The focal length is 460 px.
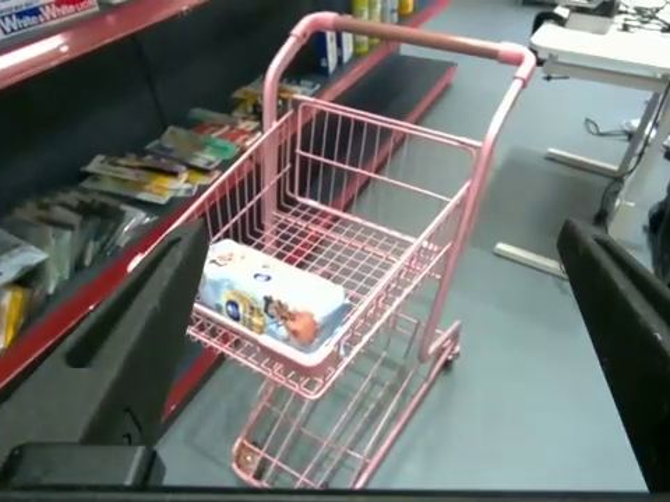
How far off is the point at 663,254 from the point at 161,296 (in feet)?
5.96

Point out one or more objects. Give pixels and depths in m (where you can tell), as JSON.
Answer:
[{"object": "pack", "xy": [270, 301], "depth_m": 0.597}, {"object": "cart", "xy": [409, 39]}]

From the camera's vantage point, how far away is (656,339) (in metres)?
0.08

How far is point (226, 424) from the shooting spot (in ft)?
4.09

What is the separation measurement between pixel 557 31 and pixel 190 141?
1.02 meters

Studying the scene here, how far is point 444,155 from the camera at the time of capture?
2.04 m

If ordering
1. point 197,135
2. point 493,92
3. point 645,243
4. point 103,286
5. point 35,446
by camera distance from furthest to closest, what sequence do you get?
1. point 493,92
2. point 645,243
3. point 197,135
4. point 103,286
5. point 35,446

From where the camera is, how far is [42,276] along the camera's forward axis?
85.2cm

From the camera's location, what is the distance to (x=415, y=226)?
1.74 metres

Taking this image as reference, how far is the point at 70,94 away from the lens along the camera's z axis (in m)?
1.04

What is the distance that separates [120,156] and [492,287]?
1179 mm

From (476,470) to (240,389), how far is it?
664 millimetres

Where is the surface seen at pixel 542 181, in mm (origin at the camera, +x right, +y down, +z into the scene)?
(866, -289, 1918)

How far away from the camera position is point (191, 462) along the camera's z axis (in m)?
1.18

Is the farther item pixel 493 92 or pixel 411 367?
pixel 493 92

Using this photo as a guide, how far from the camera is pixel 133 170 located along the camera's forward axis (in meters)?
1.13

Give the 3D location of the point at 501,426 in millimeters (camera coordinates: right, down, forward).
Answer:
(435, 462, 1198)

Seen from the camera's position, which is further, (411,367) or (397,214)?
(397,214)
